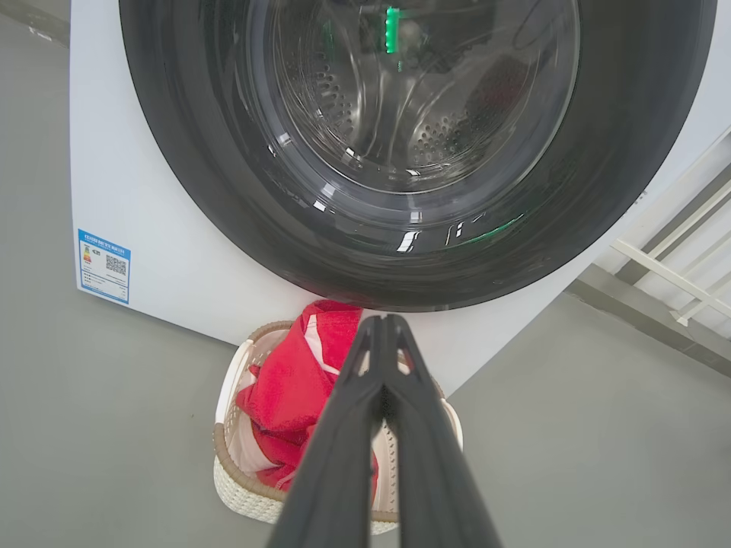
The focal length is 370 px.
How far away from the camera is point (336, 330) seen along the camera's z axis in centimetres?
48.4

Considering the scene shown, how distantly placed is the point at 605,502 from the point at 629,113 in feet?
2.464

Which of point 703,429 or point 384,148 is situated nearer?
point 384,148

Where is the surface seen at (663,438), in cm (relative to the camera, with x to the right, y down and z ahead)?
(79.4, 44.1, 93.0)

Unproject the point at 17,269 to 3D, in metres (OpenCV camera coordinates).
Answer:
(-0.506, -0.006, 0.540)

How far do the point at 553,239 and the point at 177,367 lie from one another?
521mm

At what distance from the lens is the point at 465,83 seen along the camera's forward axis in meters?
0.352

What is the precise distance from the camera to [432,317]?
0.502 meters

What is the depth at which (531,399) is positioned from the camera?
32.52 inches

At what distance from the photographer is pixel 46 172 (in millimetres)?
683

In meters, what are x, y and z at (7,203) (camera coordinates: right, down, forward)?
(-0.592, -0.117, 0.611)

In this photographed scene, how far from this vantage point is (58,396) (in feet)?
1.486

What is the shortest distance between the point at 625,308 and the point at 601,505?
96.2cm

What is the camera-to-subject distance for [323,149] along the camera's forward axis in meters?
0.413

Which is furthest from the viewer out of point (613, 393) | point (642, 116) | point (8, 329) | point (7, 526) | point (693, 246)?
point (693, 246)

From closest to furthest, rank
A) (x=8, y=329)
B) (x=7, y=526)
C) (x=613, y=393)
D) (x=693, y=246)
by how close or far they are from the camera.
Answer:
(x=7, y=526) < (x=8, y=329) < (x=613, y=393) < (x=693, y=246)

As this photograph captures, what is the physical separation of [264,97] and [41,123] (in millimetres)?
700

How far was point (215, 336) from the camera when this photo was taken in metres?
0.568

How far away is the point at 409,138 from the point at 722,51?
0.954 feet

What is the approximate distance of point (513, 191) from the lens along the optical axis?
0.372m

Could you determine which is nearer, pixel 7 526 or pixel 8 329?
pixel 7 526

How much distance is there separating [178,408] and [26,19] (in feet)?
3.617

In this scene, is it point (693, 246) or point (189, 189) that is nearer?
point (189, 189)
